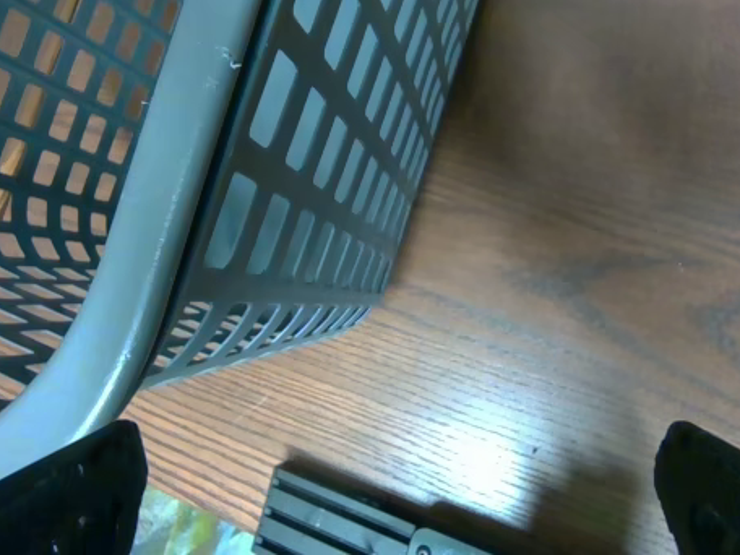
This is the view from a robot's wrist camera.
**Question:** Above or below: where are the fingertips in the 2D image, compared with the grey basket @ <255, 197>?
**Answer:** below

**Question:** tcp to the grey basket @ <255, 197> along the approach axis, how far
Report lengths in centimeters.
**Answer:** approx. 6.3 cm

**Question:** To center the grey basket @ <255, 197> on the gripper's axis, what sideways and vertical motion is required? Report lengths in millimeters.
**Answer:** left by 38 mm / up by 27 mm

